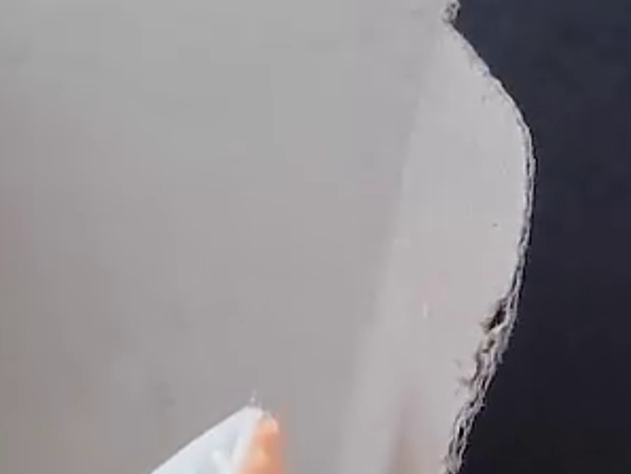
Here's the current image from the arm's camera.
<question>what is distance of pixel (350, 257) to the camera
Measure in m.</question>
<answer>The camera is 0.19 metres from pixel (350, 257).</answer>
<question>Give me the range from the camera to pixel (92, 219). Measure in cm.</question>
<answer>22 centimetres.</answer>
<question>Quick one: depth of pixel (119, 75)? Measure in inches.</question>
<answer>It's roughly 9 inches from the lens.</answer>
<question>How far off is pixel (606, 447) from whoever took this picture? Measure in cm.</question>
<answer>27 centimetres from the camera.</answer>
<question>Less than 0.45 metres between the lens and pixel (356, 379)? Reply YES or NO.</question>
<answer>YES</answer>
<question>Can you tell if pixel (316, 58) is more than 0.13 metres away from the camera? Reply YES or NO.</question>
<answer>YES</answer>
